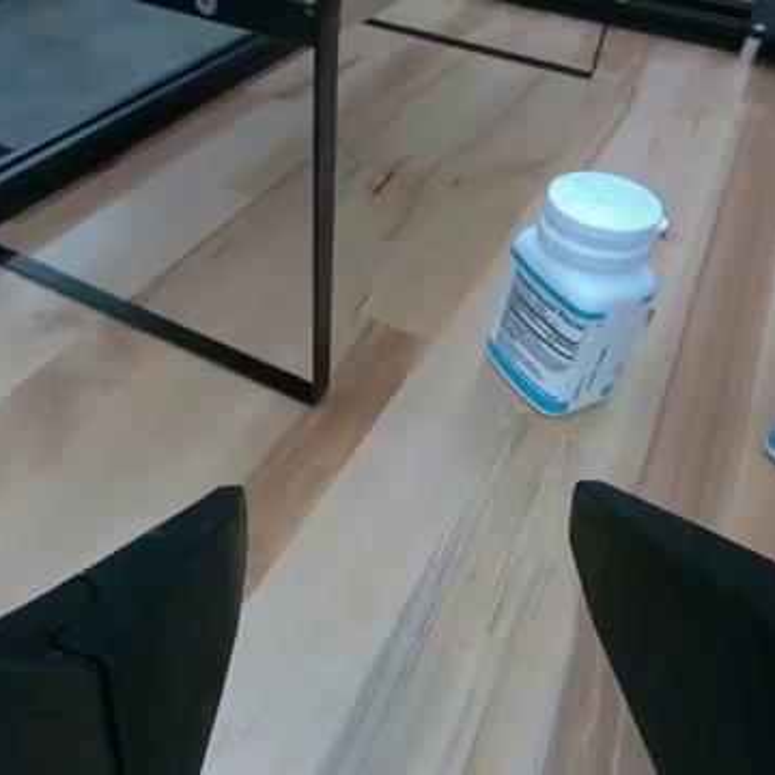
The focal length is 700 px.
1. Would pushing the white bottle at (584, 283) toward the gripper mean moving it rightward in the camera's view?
no
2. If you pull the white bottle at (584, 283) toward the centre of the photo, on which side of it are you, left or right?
left
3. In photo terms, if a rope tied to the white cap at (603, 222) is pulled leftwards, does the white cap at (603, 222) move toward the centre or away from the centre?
toward the centre
